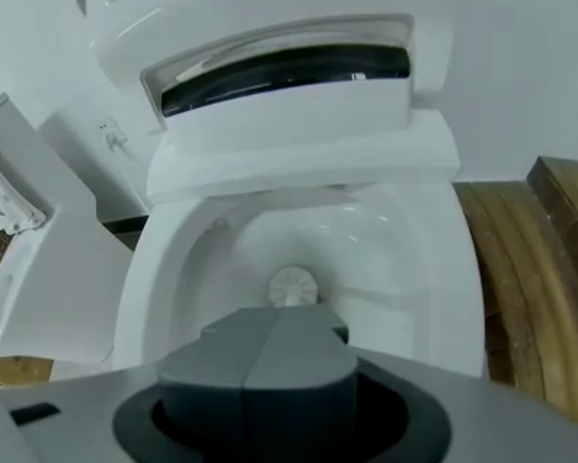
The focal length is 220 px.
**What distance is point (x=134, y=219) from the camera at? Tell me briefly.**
Estimated at 80.0 cm.

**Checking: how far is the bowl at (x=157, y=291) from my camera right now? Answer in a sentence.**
Its depth is about 22.0 cm.

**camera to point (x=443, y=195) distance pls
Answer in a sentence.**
I'd estimate 21.4 cm.

